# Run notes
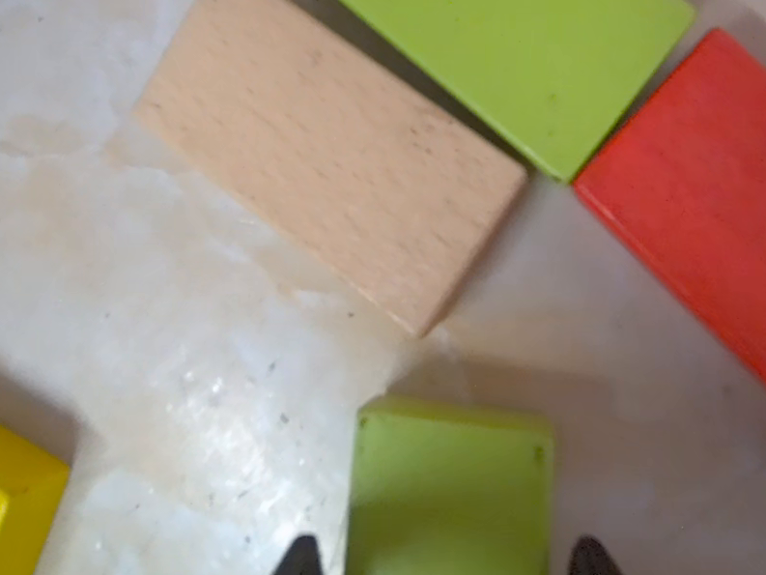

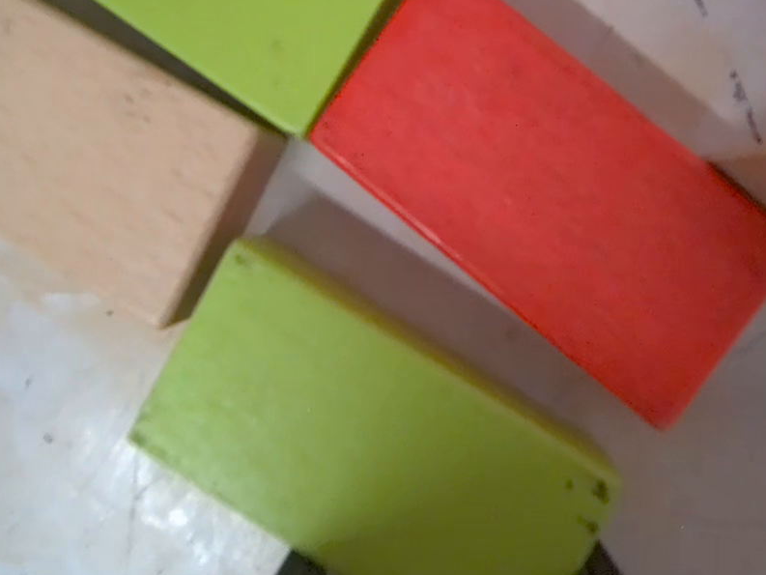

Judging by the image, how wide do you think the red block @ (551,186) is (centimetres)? 3.0
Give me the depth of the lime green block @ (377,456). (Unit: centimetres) 8.6
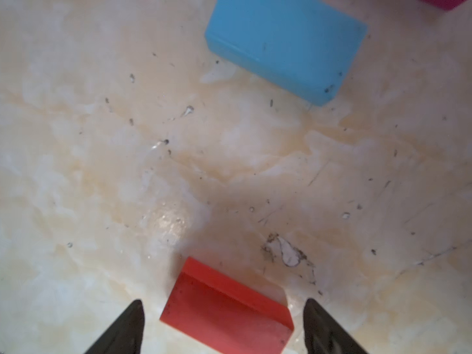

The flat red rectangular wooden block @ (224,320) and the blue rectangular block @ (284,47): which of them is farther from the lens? flat red rectangular wooden block
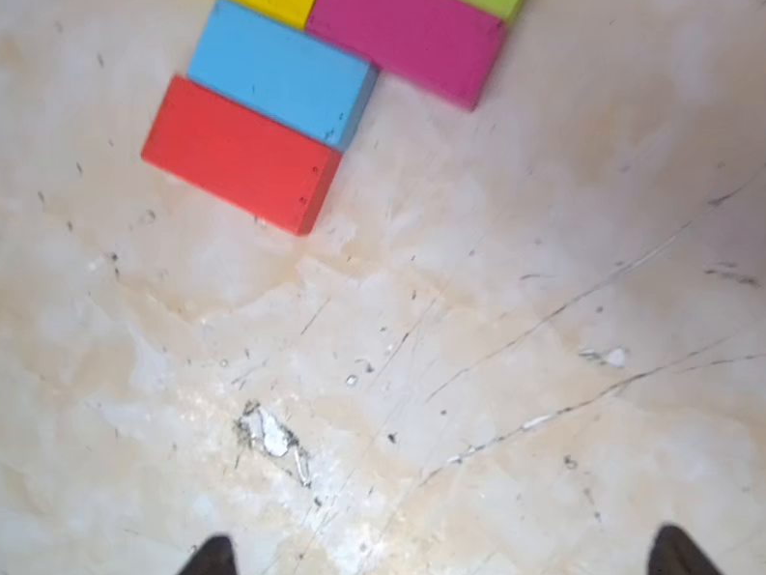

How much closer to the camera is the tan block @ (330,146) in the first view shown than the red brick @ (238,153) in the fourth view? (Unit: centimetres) 11.1
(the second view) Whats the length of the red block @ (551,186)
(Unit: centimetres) 6.1
